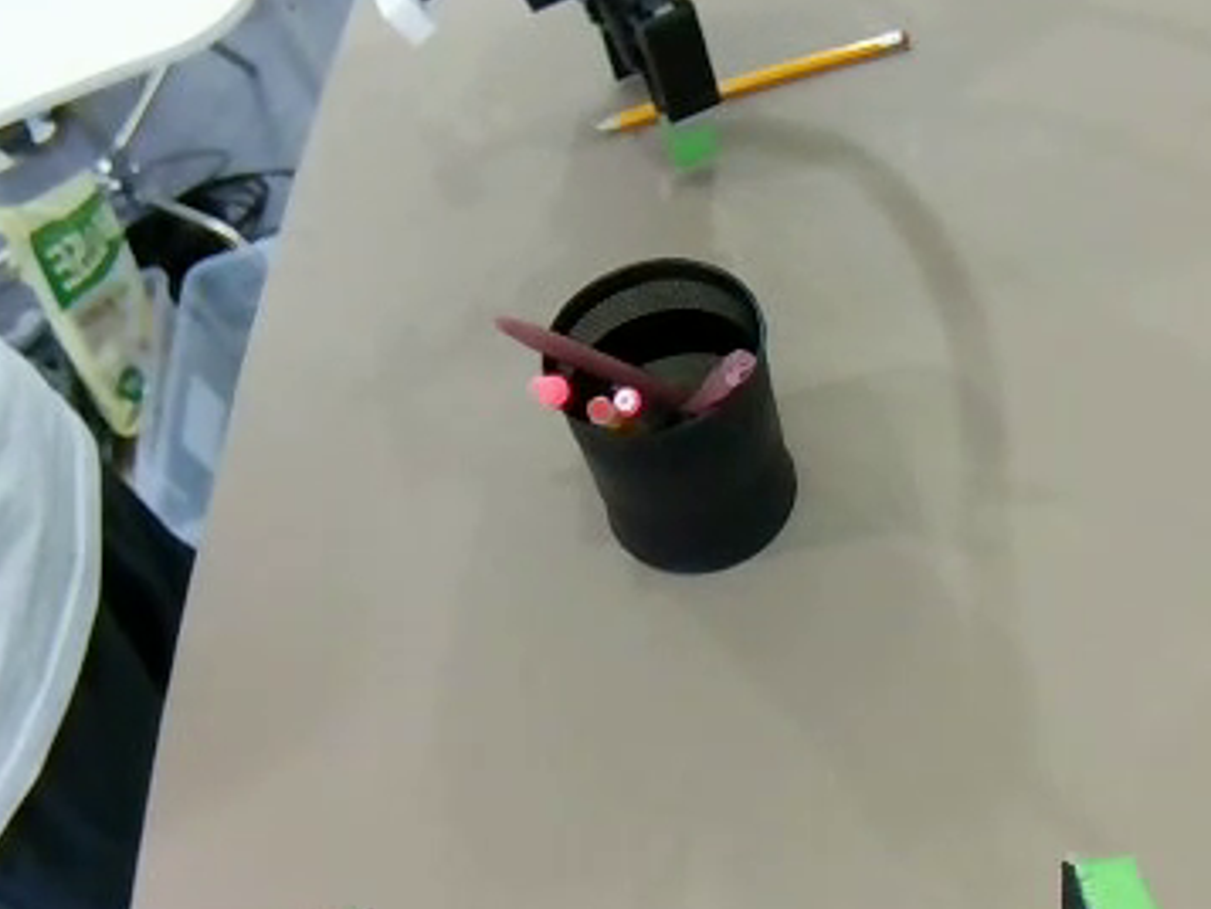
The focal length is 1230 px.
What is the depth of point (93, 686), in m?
0.715
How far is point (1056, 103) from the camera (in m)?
0.607
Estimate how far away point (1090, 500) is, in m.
0.490
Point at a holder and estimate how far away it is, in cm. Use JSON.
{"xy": [703, 490], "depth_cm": 45.7}
